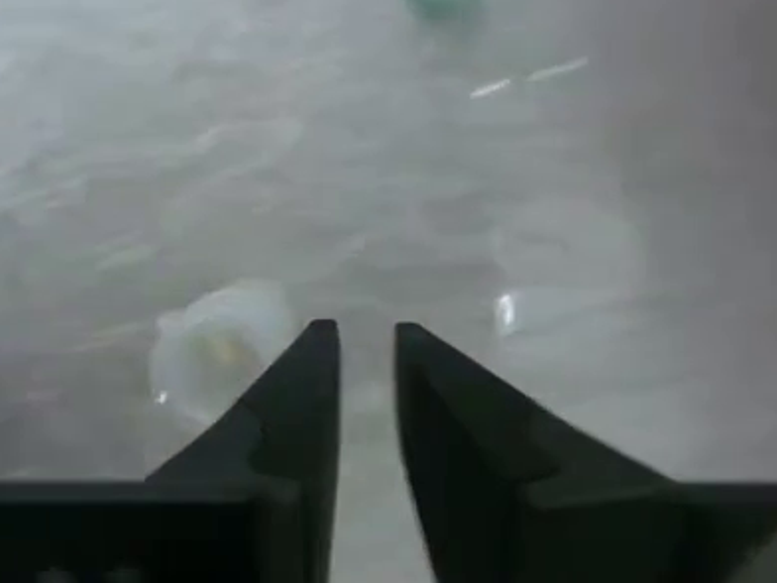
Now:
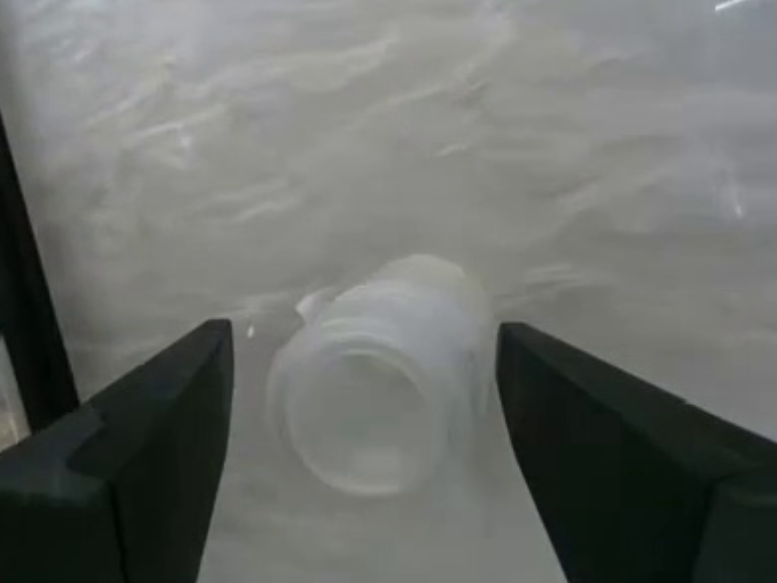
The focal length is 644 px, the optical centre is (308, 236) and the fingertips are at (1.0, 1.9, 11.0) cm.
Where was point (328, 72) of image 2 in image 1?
[170, 154]
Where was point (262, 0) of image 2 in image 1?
[116, 99]
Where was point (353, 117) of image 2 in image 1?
[190, 187]
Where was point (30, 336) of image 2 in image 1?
out of view
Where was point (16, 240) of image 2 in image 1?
out of view
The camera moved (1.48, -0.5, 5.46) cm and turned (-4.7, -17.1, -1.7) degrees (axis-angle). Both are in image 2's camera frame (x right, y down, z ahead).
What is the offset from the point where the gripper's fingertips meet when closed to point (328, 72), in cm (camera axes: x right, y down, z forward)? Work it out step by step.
In image 1: (170, 154)
Lens distortion: small
Corrected for the turn = (170, 154) rotated by (4.7, 17.1, 1.7) degrees = (367, 100)
Parallax in x = 367 - 328 = 39 px
Pixels from centre = 367 - 308 = 59 px
Depth = (focal length · move right - pixels from centre · move ahead) / parallax = (644 · 1.48 - 59 · 5.46) / 39 = (953.12 - 322.14) / 39 = 630.98 / 39 = 16.2 cm
Right of the camera = (x - centre x) · depth / focal length = (328 - 308) · 16.2 / 644 = 0.5 cm
Down from the camera = (y - centre y) · depth / focal length = (72 - 236) · 16.2 / 644 = -4.1 cm
From the fingertips = (right, down, depth) - fingertips = (0.5, -4.1, 16.2) - (1.0, 1.9, 11.0) = (-0.5, -6.0, 5.2) cm
Is that point where the fingertips would close? no
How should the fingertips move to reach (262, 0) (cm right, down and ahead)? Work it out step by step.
In image 1: (116, 99)
Lens distortion: small
Corrected for the turn = (116, 99) rotated by (4.7, 17.1, 1.7) degrees = (317, 47)
Parallax in x = 317 - 262 = 55 px
Pixels from centre = 317 - 308 = 9 px
Depth = (focal length · move right - pixels from centre · move ahead) / parallax = (644 · 1.48 - 9 · 5.46) / 55 = (953.12 - 49.14) / 55 = 903.98 / 55 = 16.4 cm
Right of the camera = (x - centre x) · depth / focal length = (262 - 308) · 16.4 / 644 = -1.2 cm
Down from the camera = (y - centre y) · depth / focal length = (0 - 236) · 16.4 / 644 = -6.0 cm
From the fingertips = (right, down, depth) - fingertips = (-1.2, -6.0, 16.4) - (1.0, 1.9, 11.0) = (-2.2, -7.9, 5.4) cm
Is that point where the fingertips would close? no
